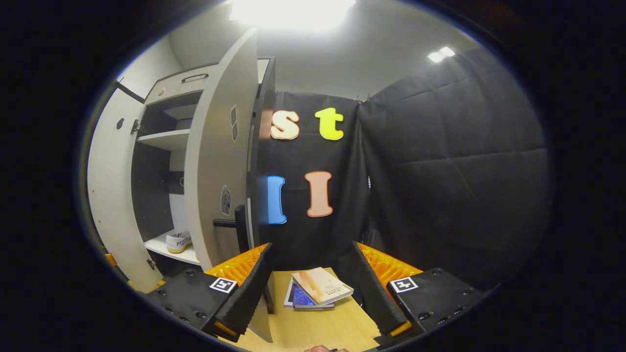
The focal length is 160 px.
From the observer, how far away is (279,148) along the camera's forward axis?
0.906 m

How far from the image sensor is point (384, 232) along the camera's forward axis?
0.825 metres

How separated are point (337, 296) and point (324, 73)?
65.27 inches

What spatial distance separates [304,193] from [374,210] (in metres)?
0.461

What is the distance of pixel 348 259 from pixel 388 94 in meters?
1.264

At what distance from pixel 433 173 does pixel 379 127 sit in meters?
0.487

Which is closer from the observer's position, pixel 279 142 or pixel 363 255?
pixel 363 255

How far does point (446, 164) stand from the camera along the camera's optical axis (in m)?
0.452

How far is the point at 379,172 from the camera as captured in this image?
0.883 meters

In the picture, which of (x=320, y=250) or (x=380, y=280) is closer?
(x=380, y=280)

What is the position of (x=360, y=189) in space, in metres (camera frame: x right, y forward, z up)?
(0.303, 0.981, -0.076)

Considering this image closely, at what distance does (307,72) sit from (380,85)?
2.093 feet

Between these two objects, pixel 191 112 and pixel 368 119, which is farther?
pixel 368 119

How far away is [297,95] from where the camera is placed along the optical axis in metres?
0.981

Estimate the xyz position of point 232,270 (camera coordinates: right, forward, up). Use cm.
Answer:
(-5.9, 8.3, -7.5)

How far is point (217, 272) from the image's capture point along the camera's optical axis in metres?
0.076

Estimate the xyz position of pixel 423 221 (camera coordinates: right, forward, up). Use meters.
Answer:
(0.508, 0.567, -0.219)

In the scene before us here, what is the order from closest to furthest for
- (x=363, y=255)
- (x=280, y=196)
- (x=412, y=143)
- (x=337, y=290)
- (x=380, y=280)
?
(x=380, y=280) < (x=363, y=255) < (x=337, y=290) < (x=412, y=143) < (x=280, y=196)

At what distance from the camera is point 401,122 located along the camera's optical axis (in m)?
0.680

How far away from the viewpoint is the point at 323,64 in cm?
104.2

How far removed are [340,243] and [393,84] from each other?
1.220m

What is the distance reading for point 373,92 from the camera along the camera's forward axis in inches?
41.43

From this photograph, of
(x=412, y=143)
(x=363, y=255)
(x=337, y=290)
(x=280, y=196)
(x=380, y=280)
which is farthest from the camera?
(x=280, y=196)
